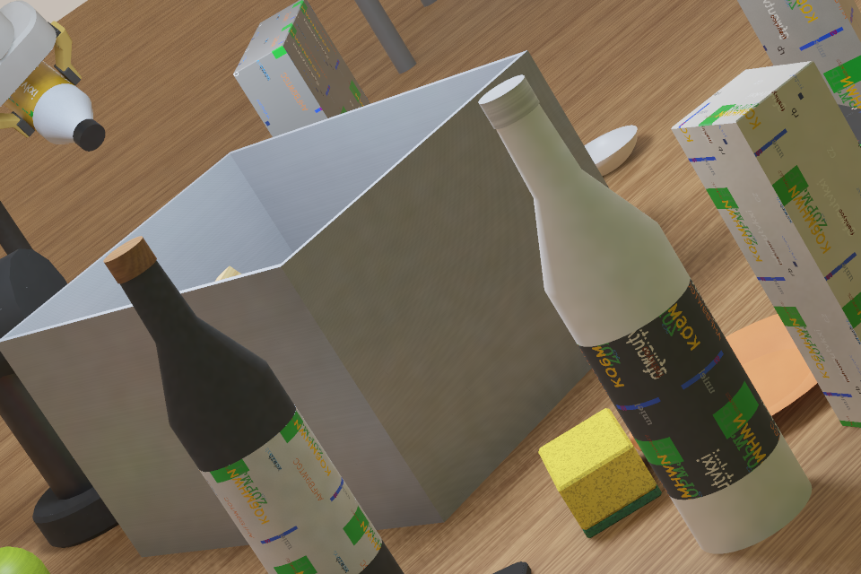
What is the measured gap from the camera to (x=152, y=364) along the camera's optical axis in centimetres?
179.3

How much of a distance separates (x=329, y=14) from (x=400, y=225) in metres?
2.37

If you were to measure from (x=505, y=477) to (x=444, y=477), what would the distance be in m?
0.04

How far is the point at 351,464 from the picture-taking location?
1.71 metres

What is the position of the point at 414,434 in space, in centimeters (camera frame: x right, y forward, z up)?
(-1.1, 167.0, -10.4)

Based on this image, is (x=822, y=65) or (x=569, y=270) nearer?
(x=569, y=270)

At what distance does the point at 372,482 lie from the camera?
1.70 metres

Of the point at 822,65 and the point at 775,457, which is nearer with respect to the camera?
the point at 775,457

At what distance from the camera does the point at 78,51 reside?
564.3 centimetres

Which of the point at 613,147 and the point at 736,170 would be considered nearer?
the point at 736,170

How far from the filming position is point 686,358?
1345 mm

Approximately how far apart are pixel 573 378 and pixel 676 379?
430 mm

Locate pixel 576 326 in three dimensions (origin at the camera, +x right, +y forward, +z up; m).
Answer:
(0.083, 1.352, -0.022)

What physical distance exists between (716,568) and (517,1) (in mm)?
1921

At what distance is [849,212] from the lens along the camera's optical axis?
1369 mm

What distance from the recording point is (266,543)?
155.4cm

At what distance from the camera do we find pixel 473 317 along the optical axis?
1.72 m

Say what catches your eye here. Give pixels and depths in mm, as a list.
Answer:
- bottle (651, 341): 1339 mm
